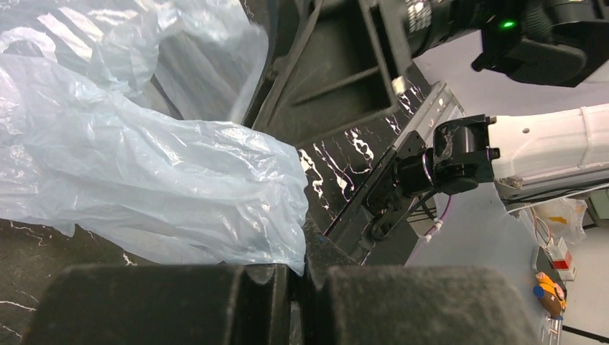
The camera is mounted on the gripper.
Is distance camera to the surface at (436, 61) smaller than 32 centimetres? No
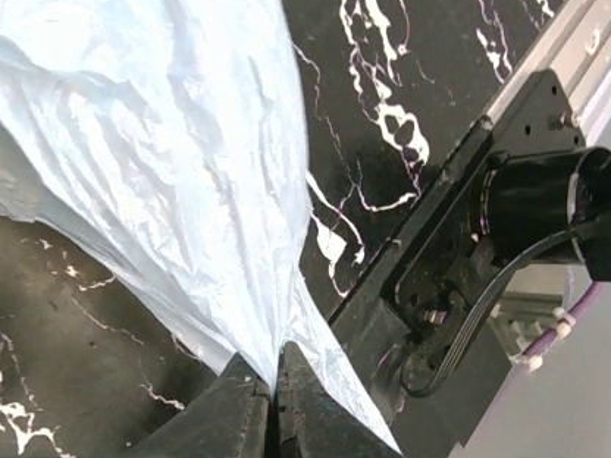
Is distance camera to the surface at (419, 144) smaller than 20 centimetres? No
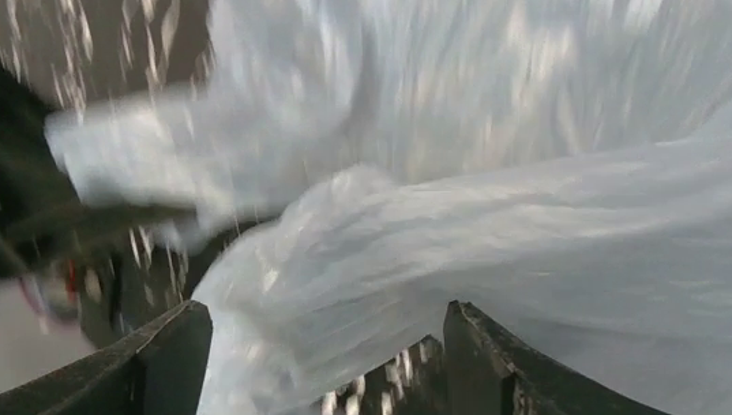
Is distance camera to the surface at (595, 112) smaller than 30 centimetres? Yes
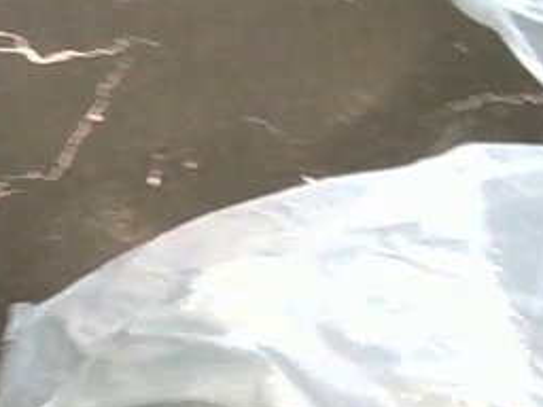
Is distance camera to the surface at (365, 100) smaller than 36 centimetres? Yes
